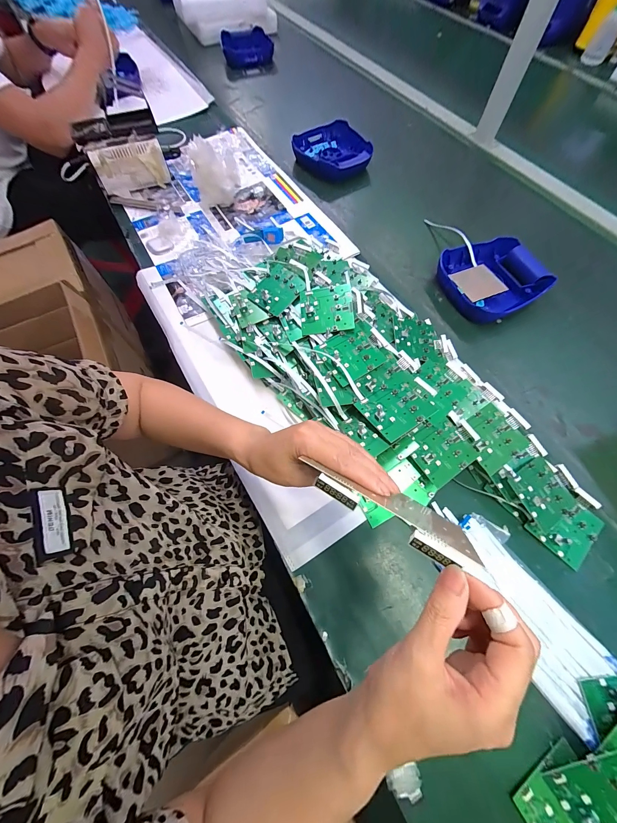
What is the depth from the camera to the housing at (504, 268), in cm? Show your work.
Edges: (436, 279), (556, 279)
Physical size parallel to the image plane ≈ 22.7 cm
Size in the image = 556 − 436 = 120 px
Focal length ≈ 290 px
Depth = focal length × physical size ÷ size in the image = 290 × 22.7 ÷ 120 = 54.9 cm
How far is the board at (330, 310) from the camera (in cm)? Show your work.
Edges: (300, 309), (354, 310)
Physical size parallel to the image plane ≈ 8.1 cm
Size in the image = √((354 − 300)² + (310 − 309)²) = 54 px
Depth = focal length × physical size ÷ size in the image = 290 × 8.1 ÷ 54 = 43.5 cm
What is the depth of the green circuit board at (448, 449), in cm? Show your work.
Edges: (415, 467), (463, 428)
Physical size parallel to the image plane ≈ 8.4 cm
Size in the image = √((463 − 415)² + (467 − 428)²) = 62 px
Depth = focal length × physical size ÷ size in the image = 290 × 8.4 ÷ 62 = 39.3 cm
